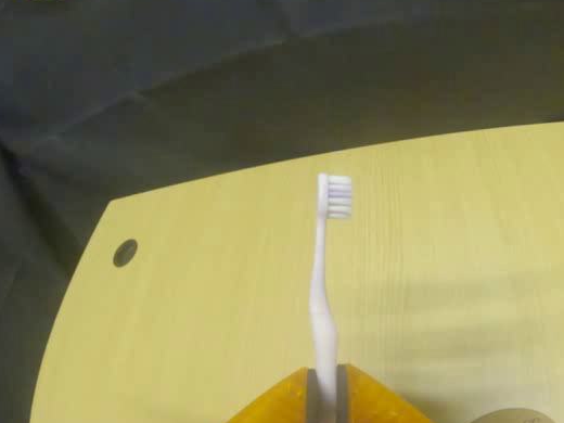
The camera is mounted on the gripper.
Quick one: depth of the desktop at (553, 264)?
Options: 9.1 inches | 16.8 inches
9.1 inches
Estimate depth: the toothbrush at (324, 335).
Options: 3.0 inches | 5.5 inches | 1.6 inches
5.5 inches
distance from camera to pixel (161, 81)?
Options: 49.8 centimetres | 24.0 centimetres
49.8 centimetres
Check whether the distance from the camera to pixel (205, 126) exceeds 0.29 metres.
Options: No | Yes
Yes
